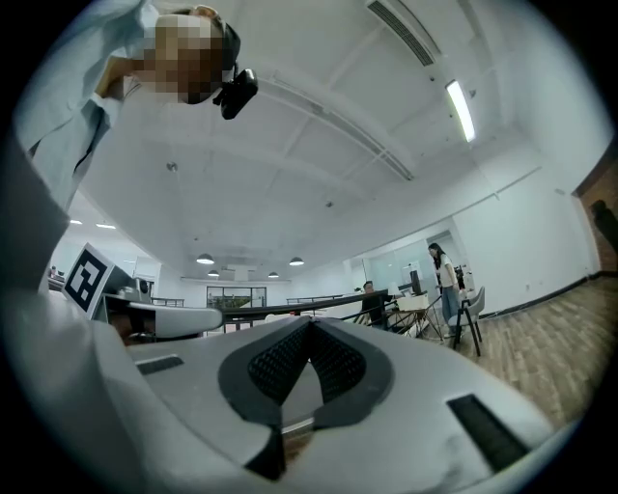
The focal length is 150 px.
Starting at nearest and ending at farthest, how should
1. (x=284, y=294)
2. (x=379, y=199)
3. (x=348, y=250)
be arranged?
(x=379, y=199) < (x=348, y=250) < (x=284, y=294)

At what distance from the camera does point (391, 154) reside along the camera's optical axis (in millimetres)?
2354

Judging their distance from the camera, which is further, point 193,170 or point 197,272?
point 197,272

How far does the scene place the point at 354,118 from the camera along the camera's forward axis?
1.67 metres

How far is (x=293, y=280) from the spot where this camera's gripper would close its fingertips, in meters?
7.47

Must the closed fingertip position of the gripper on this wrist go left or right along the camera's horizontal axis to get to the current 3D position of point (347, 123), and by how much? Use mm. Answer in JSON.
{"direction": "right", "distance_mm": 548}

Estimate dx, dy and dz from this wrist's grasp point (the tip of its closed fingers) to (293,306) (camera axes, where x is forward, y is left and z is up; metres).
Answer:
(1.150, 0.144, -0.510)

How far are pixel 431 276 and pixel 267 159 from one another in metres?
5.61

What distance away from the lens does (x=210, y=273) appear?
222.01 inches

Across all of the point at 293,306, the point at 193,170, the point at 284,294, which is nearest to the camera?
the point at 293,306

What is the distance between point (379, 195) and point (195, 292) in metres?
8.14

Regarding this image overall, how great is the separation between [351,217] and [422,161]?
2559 mm

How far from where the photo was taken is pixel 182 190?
9.121ft

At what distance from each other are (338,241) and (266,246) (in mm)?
3275

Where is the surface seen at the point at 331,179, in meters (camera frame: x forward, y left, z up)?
(3.176, -0.504, 1.482)

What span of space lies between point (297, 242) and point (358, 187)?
3667mm

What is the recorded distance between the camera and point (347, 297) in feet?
5.36

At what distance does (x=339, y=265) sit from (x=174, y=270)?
6.81 metres

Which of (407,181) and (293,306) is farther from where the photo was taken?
(407,181)

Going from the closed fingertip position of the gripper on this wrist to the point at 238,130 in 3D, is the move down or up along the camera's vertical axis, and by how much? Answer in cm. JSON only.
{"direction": "up", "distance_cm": 193.0}

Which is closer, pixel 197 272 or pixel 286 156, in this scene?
pixel 286 156

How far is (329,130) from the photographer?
212.6 cm

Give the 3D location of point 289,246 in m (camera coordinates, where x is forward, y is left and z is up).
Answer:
(6.689, 0.950, -0.104)

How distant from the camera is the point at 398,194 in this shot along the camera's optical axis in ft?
10.75

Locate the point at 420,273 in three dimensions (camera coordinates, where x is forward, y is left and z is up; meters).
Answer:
(4.185, -3.734, -0.989)

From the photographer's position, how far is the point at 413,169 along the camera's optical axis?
8.755 ft

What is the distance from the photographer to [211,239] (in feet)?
17.05
